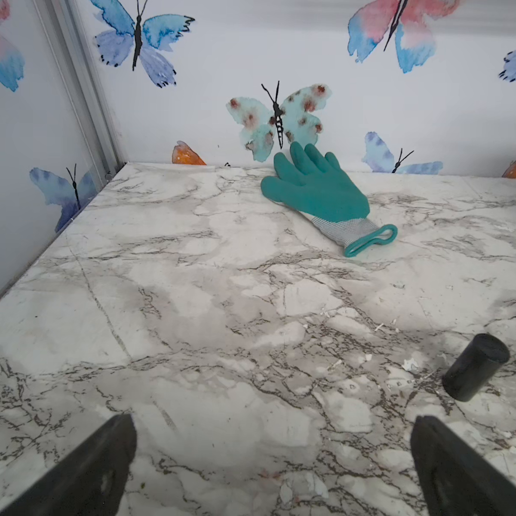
Measured along its longest side, the black cylinder at 486,353 is about 1.9 inches.
The estimated depth of the black cylinder at 486,353 from the camera is 6.7 inches.
